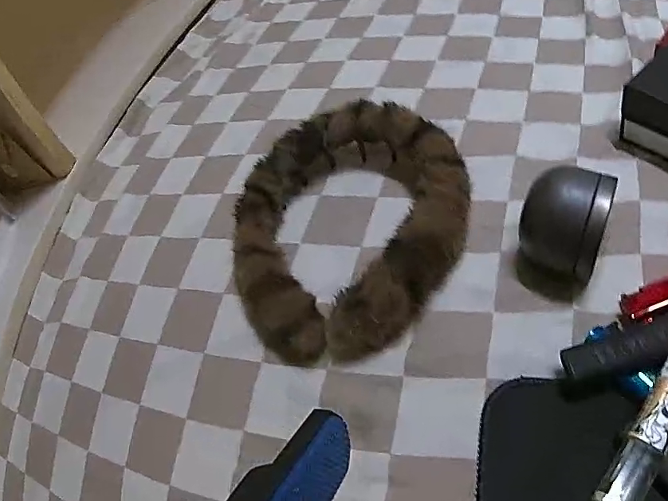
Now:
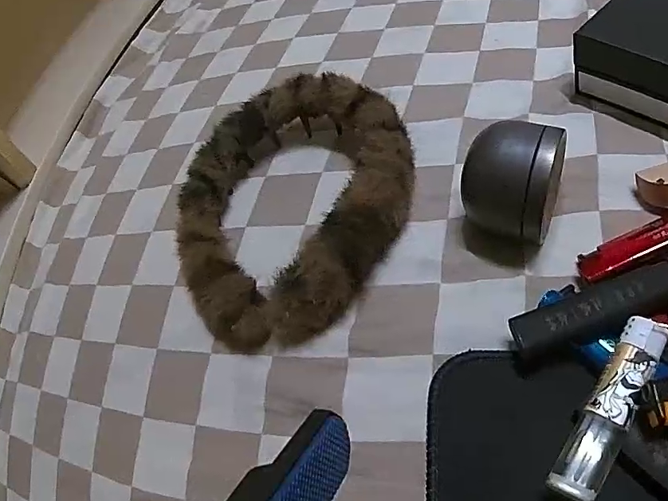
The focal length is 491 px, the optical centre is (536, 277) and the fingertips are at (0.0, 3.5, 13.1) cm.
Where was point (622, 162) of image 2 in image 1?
[663, 210]
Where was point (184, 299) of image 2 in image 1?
[234, 307]
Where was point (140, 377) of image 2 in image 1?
[184, 379]
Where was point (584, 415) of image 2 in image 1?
[627, 440]
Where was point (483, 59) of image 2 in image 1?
[532, 99]
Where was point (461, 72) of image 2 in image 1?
[512, 110]
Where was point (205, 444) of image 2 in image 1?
[251, 450]
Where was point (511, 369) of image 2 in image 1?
[558, 396]
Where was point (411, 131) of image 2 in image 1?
[469, 166]
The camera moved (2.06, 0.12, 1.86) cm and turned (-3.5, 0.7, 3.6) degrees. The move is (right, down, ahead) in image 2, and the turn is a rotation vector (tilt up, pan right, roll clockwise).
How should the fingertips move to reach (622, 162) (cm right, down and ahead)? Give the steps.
Match in image 1: (663, 210)
Lens distortion: small
With the camera's turn undone = (663, 210) rotated by (3.5, -0.7, -3.6) degrees = (653, 172)
Parallax in x = 653 - 622 = 31 px
Pixels from centre = 653 - 536 = 117 px
Depth = (focal length × move right - pixels from centre × move ahead) / parallax = (491 × 2.06 - 117 × 1.86) / 31 = (1011.46 - 217.62) / 31 = 793.84 / 31 = 25.6 cm
Right of the camera ≈ 4.6 cm
Down from the camera ≈ -6.1 cm
From the fingertips = (right, down, depth) - fingertips = (4.6, -6.1, 25.6) - (0.0, 3.5, 13.1) = (4.6, -9.6, 12.5) cm
Between the fingers? no
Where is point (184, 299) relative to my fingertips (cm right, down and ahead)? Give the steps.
Match in image 1: (234, 307)
Lens distortion: too large to triangulate
Estimated depth ≈ 21.5 cm
Right of the camera ≈ -19.0 cm
Down from the camera ≈ 1.2 cm
From the fingertips = (right, down, depth) - fingertips = (-19.0, 1.2, 21.5) - (0.0, 3.5, 13.1) = (-19.0, -2.3, 8.4) cm
Between the fingers? no
